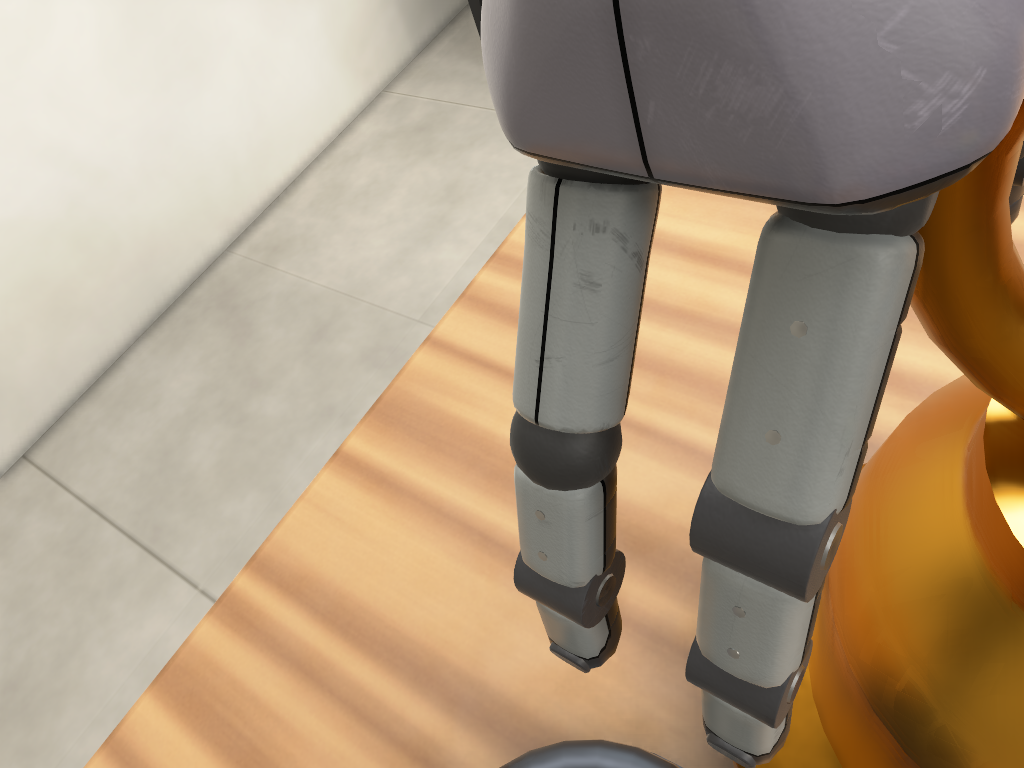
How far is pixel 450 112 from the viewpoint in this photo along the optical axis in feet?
6.190

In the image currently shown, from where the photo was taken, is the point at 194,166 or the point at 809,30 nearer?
the point at 809,30

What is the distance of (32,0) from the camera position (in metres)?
1.345

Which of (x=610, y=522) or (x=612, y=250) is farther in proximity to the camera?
(x=610, y=522)

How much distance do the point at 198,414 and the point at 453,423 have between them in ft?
4.168

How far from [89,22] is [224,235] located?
0.497 meters

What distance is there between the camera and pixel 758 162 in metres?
0.082

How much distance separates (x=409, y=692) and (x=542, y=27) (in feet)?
0.902

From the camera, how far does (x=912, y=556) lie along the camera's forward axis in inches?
6.05

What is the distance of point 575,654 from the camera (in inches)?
6.49

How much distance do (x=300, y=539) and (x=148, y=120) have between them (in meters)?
1.487

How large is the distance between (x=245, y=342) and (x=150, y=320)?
27.7 cm

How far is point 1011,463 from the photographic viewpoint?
0.437 feet

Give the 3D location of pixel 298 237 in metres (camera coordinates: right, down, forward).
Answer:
(-0.477, -0.327, 1.757)

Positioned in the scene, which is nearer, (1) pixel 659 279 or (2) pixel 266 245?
(1) pixel 659 279

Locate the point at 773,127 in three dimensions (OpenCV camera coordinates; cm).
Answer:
(2.6, -2.5, 7.8)

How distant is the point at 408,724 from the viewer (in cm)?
29.8

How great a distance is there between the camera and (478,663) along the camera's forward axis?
0.305m

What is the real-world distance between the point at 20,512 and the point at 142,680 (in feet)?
1.667

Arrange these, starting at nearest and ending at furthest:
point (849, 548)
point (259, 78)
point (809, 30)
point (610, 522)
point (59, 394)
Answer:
point (809, 30) → point (610, 522) → point (849, 548) → point (59, 394) → point (259, 78)

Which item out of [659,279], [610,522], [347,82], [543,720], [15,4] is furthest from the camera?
[347,82]

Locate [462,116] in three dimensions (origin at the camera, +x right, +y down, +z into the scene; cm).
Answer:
(-11.7, -63.3, 186.3)

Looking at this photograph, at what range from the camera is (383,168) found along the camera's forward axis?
1825 mm
